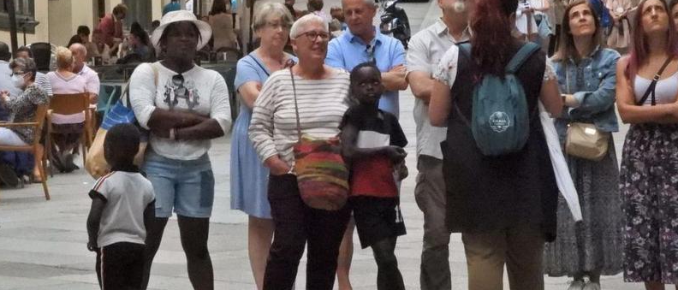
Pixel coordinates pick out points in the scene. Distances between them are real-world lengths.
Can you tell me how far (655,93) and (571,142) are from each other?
0.94 meters

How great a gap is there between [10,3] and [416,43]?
47.8 feet

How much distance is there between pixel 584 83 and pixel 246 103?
179cm

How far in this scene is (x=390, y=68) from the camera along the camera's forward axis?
28.7ft

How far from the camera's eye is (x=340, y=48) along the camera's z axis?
8.78 metres

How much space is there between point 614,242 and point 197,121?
240 cm

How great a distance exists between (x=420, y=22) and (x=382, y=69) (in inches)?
1431

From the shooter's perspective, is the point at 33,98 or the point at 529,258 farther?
the point at 33,98

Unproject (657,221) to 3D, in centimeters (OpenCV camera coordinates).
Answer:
(151, 37, 811)

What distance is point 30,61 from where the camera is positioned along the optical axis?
58.3 ft

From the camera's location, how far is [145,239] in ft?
24.9

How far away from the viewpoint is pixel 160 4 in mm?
38744

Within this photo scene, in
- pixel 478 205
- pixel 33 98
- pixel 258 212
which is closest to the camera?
pixel 478 205

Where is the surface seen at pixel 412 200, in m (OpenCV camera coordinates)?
(0.64, 0.49, 14.93)

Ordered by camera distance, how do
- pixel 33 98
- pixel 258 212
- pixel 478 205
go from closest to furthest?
pixel 478 205 → pixel 258 212 → pixel 33 98

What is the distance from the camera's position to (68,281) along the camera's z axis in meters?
10.4

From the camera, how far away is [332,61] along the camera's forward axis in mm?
8726

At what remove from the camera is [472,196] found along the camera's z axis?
7.28 m

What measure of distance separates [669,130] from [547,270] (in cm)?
128

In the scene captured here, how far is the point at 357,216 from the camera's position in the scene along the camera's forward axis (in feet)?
26.8

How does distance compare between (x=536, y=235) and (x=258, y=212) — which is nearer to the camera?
(x=536, y=235)

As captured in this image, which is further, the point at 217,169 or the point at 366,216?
the point at 217,169

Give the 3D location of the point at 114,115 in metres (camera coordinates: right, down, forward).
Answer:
(-1.06, -0.14, 8.05)
